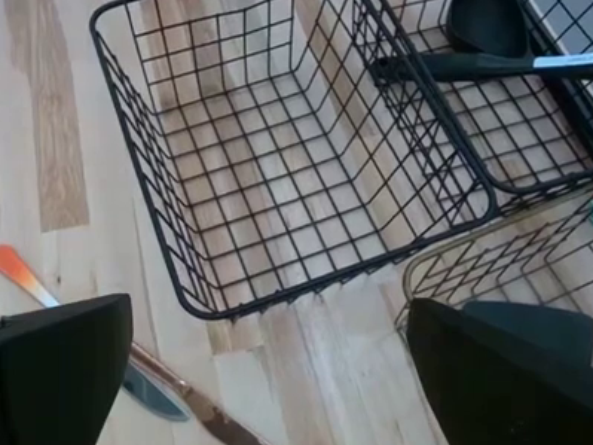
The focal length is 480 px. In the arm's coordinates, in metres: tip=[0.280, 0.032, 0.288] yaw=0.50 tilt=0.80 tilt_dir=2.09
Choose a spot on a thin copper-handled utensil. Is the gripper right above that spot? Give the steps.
Thin copper-handled utensil: at (223, 427)
Spot straight below the gripper: (248, 421)
Gap right in the image ≈ -0.020 m
Gap up in the image ≈ -0.005 m
Image right, in the arm's axes = (cos(yaw), sin(yaw)) = (cos(0.50), sin(0.50)) = (0.878, 0.479)
Image up, in the arm's axes = (-sin(yaw), cos(yaw)) = (-0.479, 0.878)
Move = gap right · image right + gap up · image up = -0.020 · (0.878, 0.479) + (-0.005) · (-0.479, 0.878) = (-0.015, -0.014) m
Goal = tip + move = (0.280, 0.032) + (-0.015, -0.014) = (0.265, 0.018) m
Length of the move = √((-0.015)² + (-0.014)²) = 0.021 m
Lined up (within 0.02 m)? 0.021 ≥ 0.02, so no
